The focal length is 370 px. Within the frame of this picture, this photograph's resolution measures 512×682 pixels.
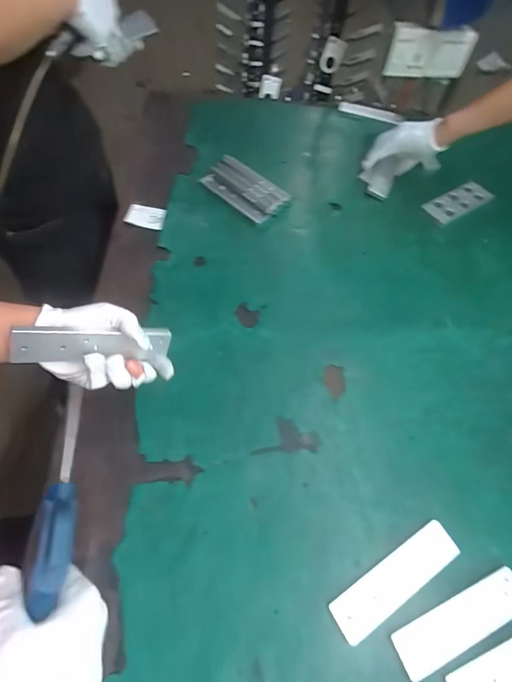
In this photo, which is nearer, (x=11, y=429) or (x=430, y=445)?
(x=430, y=445)

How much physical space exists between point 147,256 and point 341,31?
3.825 ft

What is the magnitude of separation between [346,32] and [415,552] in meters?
1.515

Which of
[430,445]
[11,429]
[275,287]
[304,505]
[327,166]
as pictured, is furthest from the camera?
[11,429]

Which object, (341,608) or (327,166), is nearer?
(341,608)

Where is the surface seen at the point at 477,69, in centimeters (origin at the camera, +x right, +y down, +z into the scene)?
(61.3, -75.3, 102.0)

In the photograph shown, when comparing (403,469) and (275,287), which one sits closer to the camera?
(403,469)

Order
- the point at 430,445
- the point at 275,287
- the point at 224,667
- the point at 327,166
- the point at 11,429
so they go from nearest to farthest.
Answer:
the point at 224,667 < the point at 430,445 < the point at 275,287 < the point at 327,166 < the point at 11,429

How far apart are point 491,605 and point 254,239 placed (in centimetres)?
58.1

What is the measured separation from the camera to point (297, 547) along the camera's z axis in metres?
0.403

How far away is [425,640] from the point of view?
1.195 ft

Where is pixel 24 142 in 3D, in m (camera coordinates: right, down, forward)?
(-0.349, -0.300, 0.556)

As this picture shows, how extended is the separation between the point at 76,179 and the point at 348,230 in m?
0.477

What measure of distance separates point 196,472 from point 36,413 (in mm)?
1047

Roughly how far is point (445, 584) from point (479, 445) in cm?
17.6

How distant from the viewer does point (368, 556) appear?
0.402 meters

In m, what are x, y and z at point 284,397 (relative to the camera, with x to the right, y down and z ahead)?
(0.038, 0.076, 0.496)

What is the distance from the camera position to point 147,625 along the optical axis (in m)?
0.355

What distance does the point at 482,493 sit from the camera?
0.449 meters

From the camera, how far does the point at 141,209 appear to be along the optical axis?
2.143ft

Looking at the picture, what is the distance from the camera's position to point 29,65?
46.4cm

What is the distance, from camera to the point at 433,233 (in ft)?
2.252

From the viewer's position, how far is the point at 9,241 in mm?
628
